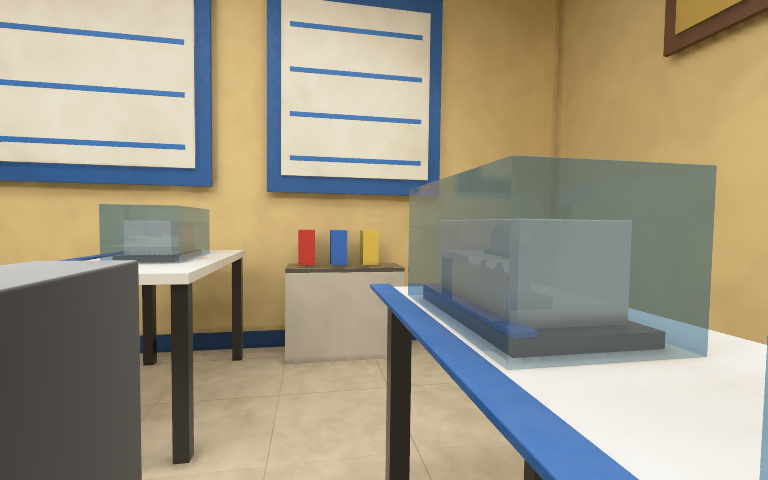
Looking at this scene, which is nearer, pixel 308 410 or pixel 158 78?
pixel 308 410

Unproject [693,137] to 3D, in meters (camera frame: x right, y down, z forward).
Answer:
(1.679, -0.556, 2.045)

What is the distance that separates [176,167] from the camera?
2581 millimetres

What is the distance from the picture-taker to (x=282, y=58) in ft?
8.788

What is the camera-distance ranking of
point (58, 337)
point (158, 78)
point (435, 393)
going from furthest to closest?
point (158, 78)
point (435, 393)
point (58, 337)

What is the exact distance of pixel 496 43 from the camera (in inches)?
120.60

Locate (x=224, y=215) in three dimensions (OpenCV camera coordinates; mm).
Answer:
(-1156, -178, 2732)

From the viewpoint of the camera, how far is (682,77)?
210.7cm

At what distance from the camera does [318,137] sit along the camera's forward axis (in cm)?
275.0

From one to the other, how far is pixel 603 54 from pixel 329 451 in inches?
119.66

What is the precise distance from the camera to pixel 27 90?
7.867 ft

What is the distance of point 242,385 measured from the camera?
2145 mm

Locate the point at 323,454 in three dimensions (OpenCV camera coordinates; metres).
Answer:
(-0.243, 0.862, 1.515)

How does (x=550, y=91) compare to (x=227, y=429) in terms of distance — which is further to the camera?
(x=550, y=91)

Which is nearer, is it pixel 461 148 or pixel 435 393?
pixel 435 393

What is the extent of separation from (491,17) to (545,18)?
1.589ft

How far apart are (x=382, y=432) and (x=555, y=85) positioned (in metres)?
3.004

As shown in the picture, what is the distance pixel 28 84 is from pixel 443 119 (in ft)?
9.192

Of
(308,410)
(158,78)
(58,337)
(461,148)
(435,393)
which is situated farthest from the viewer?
(461,148)

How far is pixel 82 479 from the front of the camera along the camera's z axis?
0.216 metres

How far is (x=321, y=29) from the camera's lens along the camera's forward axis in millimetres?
2719

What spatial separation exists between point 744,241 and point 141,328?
3595mm

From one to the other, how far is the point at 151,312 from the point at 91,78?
1577 millimetres
